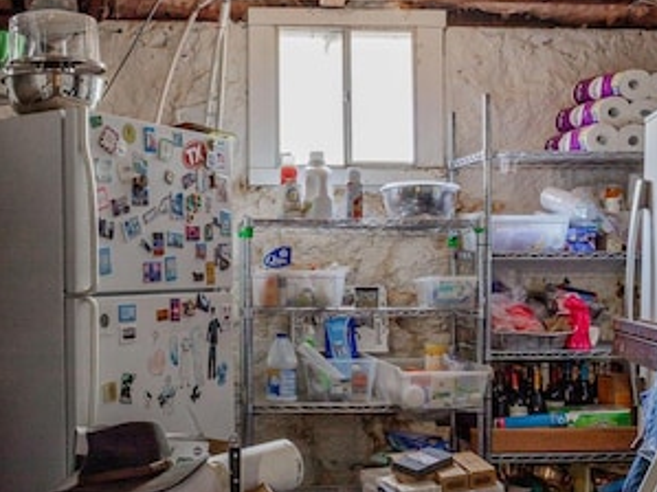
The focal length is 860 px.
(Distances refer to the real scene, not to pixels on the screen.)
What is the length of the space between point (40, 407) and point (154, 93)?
1787 millimetres

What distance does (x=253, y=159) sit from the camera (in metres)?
3.97

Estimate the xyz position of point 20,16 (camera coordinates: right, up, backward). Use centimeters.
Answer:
(-113, 84, -305)

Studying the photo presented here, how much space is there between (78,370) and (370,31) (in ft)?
7.64

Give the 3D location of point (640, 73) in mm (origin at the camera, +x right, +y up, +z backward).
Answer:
(1341, 747, -3952)

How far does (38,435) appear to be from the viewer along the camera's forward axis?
8.69 feet

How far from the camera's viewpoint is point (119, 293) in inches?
107

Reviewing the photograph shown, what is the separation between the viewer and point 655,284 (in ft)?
9.42

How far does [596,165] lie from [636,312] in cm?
97

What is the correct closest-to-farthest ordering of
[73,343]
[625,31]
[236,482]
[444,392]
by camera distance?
[236,482] < [73,343] < [444,392] < [625,31]

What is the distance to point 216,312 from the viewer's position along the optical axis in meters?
3.17

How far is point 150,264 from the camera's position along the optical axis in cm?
286

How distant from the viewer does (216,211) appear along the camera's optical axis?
315 centimetres

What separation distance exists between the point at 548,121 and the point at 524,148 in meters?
0.18

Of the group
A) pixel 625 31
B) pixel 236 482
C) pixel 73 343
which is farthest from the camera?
pixel 625 31

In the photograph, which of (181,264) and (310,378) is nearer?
(181,264)

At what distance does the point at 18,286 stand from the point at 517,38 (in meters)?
2.72

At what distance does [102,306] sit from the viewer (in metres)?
2.61

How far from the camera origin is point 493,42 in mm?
4253

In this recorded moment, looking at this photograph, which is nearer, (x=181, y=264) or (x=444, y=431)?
(x=181, y=264)

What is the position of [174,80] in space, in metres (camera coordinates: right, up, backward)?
(-0.72, 0.78, -3.97)

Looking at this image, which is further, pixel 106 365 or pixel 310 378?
pixel 310 378

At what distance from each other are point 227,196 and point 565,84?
1950 millimetres
